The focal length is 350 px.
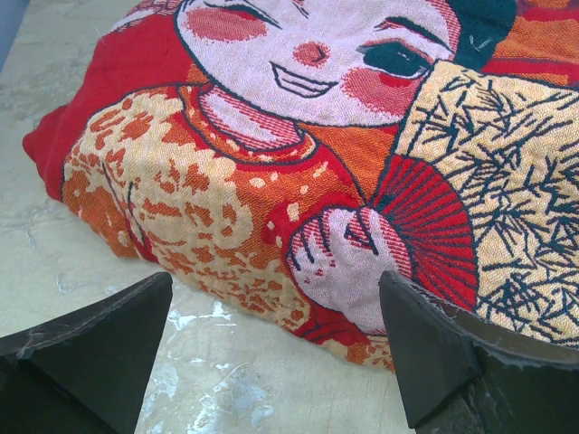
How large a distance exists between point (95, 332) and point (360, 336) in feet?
0.443

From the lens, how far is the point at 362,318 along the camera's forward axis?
0.172m

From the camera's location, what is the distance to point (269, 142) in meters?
0.178

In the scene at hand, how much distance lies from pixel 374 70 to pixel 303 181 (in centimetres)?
8.0

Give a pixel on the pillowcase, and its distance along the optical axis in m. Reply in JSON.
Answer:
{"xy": [299, 172], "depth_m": 0.170}

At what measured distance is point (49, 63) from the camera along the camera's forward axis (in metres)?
0.350

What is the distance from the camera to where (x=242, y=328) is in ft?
0.724

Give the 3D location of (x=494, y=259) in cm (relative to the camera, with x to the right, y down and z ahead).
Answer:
(9.1, 1.8, 15.9)

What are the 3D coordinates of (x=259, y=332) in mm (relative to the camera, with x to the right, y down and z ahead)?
(-22, 70, 219)

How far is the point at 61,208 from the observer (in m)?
0.269

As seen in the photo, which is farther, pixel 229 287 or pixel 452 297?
pixel 229 287

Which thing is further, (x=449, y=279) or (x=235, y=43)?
(x=235, y=43)

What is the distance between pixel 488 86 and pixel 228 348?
210mm

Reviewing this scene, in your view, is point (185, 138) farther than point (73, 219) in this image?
No

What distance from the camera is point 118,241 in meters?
0.233

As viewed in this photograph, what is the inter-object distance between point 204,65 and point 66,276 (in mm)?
172

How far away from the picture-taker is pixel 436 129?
0.177 m

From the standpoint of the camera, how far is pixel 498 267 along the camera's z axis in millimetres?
158
